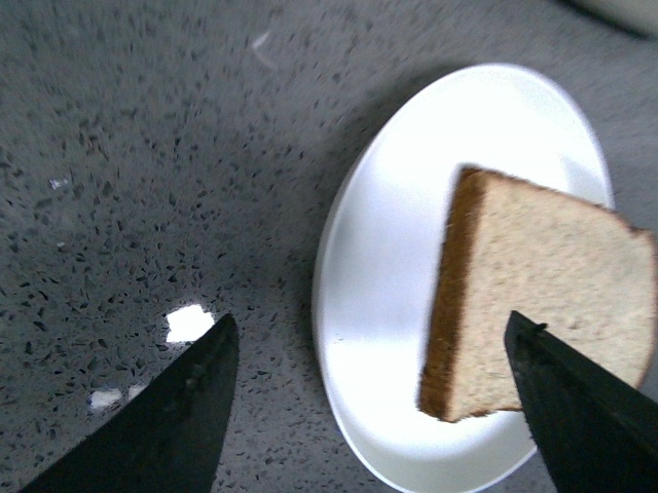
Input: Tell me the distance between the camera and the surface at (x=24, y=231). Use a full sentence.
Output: Relative to the camera, the surface at (x=24, y=231) sits at a depth of 4.0 inches.
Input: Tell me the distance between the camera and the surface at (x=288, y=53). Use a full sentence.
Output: Relative to the camera, the surface at (x=288, y=53) sits at a depth of 5.3 inches.
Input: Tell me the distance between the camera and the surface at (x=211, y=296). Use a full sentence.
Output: Relative to the camera, the surface at (x=211, y=296) sits at a depth of 5.0 inches.
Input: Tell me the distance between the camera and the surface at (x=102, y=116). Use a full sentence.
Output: Relative to the camera, the surface at (x=102, y=116) sits at a depth of 4.2 inches.
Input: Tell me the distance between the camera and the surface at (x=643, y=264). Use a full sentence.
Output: Relative to the camera, the surface at (x=643, y=264) sits at a depth of 8.8 inches.
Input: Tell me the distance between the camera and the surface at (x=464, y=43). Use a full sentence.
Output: Relative to the camera, the surface at (x=464, y=43) sits at a depth of 6.9 inches.
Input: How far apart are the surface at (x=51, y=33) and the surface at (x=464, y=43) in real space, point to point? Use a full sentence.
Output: Taking depth into account, the surface at (x=51, y=33) and the surface at (x=464, y=43) are 5.9 inches apart.
